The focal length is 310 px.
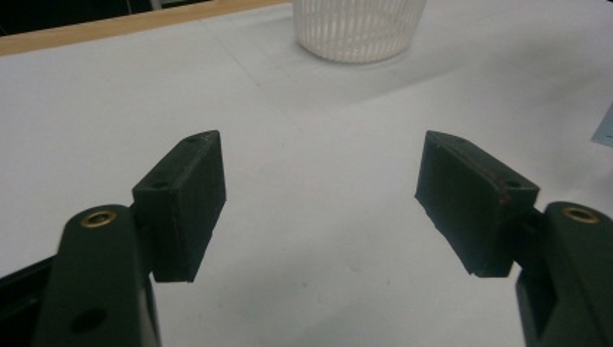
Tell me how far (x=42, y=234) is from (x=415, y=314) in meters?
0.201

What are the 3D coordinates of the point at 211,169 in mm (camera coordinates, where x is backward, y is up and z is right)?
(-96, 1, -29)

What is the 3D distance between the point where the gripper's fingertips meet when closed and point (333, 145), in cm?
12.1

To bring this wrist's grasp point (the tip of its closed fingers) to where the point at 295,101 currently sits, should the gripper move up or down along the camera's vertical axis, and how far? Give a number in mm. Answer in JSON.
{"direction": "up", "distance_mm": 55}

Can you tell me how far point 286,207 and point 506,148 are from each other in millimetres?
173

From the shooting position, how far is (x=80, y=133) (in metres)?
0.223

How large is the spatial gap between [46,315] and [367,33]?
289mm

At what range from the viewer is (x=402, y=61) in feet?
1.019

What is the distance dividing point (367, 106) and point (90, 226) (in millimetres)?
225

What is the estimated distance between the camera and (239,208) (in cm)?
18.8

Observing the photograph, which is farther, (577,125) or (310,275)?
(577,125)

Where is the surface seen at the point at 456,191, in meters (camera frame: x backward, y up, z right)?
(-0.091, -0.005, 0.043)

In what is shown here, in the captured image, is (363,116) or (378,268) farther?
(363,116)

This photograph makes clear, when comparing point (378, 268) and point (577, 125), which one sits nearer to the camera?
point (378, 268)

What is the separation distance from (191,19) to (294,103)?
7.66 inches

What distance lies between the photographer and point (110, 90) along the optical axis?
258 mm

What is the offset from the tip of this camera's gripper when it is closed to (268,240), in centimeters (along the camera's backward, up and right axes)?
(-6.7, -4.2, -2.6)

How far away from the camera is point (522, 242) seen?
7.6 centimetres

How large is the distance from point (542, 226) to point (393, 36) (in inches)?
10.38

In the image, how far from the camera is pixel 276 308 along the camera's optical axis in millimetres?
151

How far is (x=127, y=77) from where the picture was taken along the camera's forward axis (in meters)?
0.271

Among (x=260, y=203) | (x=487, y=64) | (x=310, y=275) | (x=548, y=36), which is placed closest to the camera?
(x=310, y=275)

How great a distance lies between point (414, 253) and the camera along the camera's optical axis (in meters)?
0.173

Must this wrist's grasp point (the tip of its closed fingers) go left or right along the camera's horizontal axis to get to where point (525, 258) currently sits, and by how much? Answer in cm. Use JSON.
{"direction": "right", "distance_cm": 4.8}

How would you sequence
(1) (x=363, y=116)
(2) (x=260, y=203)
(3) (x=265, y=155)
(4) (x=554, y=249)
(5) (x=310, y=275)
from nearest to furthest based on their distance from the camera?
(4) (x=554, y=249) < (5) (x=310, y=275) < (2) (x=260, y=203) < (3) (x=265, y=155) < (1) (x=363, y=116)

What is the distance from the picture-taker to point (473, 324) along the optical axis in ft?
0.491

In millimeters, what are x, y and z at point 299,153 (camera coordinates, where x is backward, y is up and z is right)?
(-219, 14, -5)
